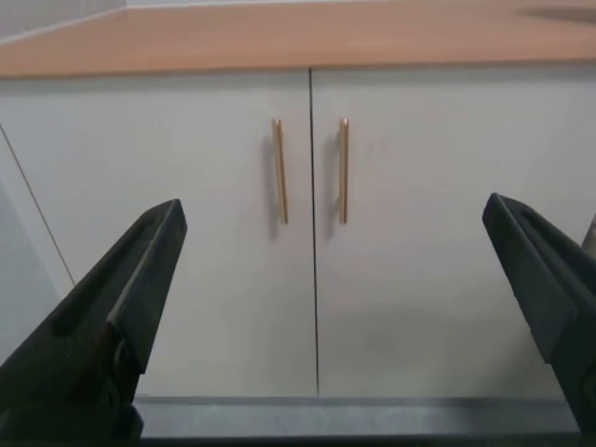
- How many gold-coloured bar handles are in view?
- Two
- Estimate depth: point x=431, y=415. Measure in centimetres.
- ~87.8cm
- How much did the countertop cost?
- Can't tell from the photo
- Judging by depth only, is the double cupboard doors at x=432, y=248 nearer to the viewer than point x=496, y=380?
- yes
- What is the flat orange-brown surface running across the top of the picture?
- A countertop
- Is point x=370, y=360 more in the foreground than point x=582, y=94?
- no
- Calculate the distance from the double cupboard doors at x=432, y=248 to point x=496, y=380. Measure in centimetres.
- ~38.2cm
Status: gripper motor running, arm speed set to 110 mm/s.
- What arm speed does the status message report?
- 110 mm/s
